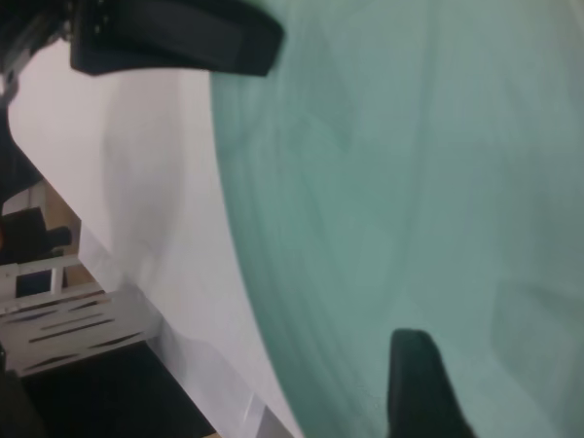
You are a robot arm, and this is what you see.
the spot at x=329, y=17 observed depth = 31 centimeters
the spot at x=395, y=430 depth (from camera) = 9 centimeters
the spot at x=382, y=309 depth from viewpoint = 31 centimeters
